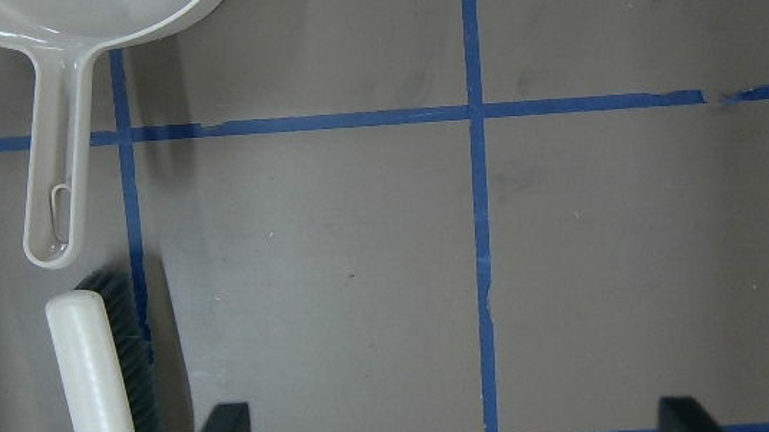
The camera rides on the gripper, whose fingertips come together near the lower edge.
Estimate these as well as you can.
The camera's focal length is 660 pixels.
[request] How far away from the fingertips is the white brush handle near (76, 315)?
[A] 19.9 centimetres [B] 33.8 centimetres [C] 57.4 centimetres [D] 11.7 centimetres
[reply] B
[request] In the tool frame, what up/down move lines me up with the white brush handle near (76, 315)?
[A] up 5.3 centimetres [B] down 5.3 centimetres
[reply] B
